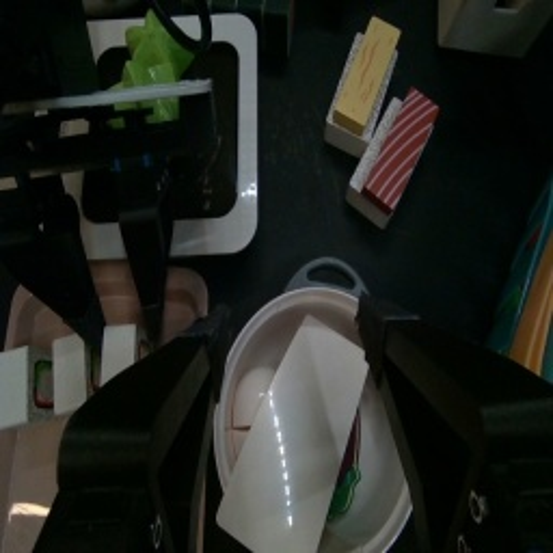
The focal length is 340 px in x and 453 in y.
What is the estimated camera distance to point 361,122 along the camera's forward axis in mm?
261

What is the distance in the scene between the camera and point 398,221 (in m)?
0.28

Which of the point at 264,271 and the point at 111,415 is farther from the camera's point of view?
the point at 264,271

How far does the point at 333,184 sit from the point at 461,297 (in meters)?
0.12

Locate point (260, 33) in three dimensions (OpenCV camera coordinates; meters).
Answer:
(-0.016, -0.162, 0.302)

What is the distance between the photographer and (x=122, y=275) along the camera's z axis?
0.26 m

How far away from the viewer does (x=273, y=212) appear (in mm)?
280

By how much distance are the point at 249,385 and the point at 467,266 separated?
0.609 ft

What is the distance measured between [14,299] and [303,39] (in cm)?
29.6

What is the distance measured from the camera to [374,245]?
0.896 ft

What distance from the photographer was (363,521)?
0.21 m

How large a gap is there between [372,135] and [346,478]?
197 millimetres

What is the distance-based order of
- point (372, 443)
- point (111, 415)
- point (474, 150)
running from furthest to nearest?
point (474, 150) → point (372, 443) → point (111, 415)

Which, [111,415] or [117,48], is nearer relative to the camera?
[111,415]

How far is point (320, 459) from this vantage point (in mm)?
197

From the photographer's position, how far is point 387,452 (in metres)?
0.23

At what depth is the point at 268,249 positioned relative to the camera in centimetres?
27.3

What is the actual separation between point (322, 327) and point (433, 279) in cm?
10.7

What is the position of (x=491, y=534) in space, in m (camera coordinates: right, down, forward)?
(0.044, 0.040, 0.069)

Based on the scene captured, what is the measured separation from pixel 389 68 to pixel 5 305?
1.127 feet

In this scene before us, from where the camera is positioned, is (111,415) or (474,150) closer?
(111,415)

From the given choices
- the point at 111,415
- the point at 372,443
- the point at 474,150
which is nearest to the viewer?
the point at 111,415

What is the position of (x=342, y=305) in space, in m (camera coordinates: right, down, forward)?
(0.041, 0.015, 0.217)
